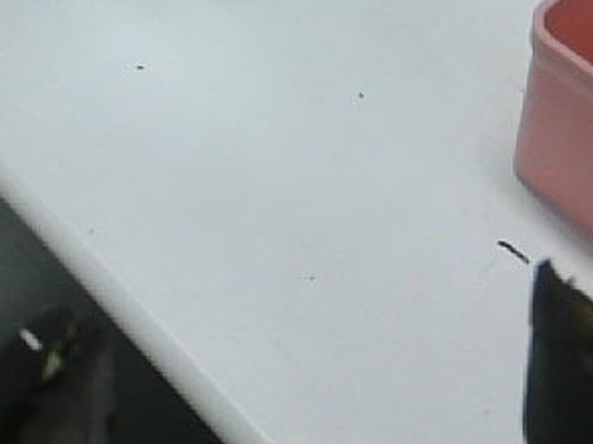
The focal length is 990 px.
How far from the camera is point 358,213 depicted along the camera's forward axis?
0.435 metres

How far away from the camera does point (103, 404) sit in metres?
0.116

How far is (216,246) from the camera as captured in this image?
42.6cm

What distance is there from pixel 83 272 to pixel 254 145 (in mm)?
94

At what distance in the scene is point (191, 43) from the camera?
1.568ft

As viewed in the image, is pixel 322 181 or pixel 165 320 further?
pixel 322 181

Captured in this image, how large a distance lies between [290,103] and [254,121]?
0.020m

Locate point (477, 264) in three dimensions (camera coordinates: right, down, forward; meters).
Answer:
(0.077, 0.017, 0.425)

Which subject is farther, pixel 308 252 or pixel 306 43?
pixel 306 43

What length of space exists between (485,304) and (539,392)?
12.13 inches

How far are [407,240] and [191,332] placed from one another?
99mm

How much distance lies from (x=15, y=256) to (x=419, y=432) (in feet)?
2.991

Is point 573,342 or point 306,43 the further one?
point 306,43

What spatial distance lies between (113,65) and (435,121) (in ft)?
0.511

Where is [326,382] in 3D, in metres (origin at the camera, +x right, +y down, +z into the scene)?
(0.012, 0.062, 0.399)

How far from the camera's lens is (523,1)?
49.3cm

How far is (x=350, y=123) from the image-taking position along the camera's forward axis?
0.457m

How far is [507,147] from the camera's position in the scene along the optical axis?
0.452 m

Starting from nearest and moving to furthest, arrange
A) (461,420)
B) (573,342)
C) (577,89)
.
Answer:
(573,342) < (577,89) < (461,420)

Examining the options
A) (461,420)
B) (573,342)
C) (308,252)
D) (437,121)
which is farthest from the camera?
(437,121)

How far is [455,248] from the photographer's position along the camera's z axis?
42.8cm

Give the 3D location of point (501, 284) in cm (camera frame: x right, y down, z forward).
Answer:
(8.6, 2.6, 42.1)

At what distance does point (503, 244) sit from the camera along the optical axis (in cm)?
42.9
